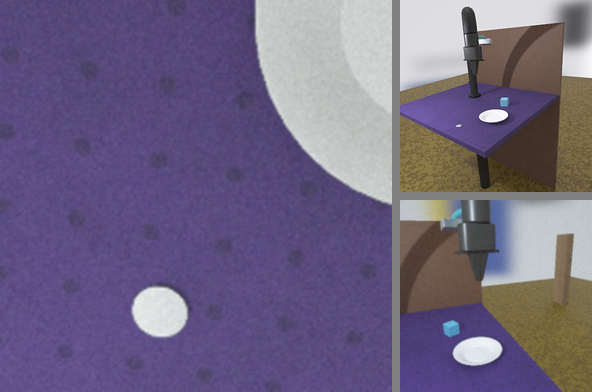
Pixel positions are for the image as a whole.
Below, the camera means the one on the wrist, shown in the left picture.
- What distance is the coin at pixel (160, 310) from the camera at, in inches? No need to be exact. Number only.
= 16
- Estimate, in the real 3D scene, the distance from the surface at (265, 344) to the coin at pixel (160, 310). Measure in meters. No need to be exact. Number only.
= 0.05
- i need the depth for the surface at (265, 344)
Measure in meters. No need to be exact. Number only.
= 0.41
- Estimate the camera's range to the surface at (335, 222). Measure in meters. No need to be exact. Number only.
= 0.39
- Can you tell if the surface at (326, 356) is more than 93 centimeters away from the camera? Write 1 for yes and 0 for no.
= 0
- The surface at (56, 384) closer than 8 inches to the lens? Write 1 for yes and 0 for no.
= 0
